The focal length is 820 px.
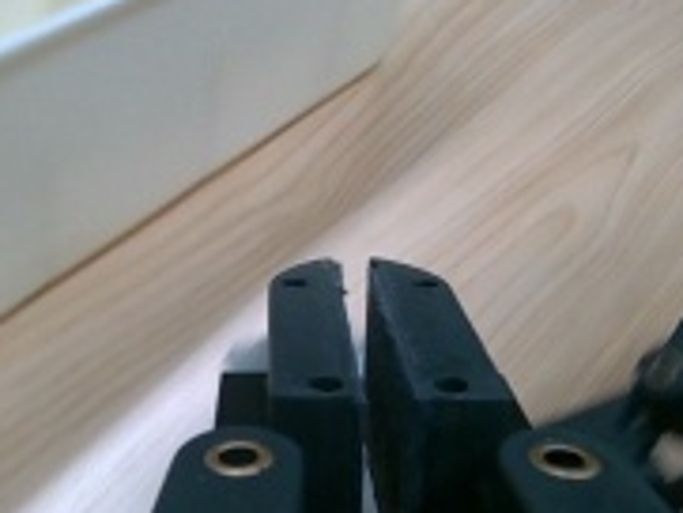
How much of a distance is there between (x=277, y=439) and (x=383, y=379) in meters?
0.023

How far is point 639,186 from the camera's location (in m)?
0.280

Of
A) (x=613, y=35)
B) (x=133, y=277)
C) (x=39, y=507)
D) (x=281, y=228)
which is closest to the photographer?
(x=39, y=507)

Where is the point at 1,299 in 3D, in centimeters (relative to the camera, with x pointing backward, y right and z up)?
(-18.6, -8.0, -1.0)

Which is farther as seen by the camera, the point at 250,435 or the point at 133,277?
the point at 133,277

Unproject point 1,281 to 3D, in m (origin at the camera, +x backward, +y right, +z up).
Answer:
(-0.182, -0.078, -0.006)

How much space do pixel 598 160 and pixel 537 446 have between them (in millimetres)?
229

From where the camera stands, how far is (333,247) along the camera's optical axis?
234mm

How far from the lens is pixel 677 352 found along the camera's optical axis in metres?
0.147

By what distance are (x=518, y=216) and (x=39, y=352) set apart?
0.147 metres

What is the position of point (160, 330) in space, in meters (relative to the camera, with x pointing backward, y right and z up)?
(-0.202, -0.046, -0.018)

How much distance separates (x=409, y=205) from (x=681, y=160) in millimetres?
106

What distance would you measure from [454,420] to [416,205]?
0.590 feet

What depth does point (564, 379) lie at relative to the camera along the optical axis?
0.704ft

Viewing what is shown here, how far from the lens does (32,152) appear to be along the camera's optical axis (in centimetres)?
16.7

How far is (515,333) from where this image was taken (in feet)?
0.732

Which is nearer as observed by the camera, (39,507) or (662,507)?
(662,507)

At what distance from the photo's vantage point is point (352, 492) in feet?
0.255

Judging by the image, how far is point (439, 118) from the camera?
11.31 inches

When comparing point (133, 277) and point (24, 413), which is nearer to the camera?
point (24, 413)

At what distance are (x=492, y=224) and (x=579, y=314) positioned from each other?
39 mm

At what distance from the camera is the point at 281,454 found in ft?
0.227

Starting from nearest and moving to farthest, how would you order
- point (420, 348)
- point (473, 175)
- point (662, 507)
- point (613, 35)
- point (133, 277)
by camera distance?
point (662, 507), point (420, 348), point (133, 277), point (473, 175), point (613, 35)
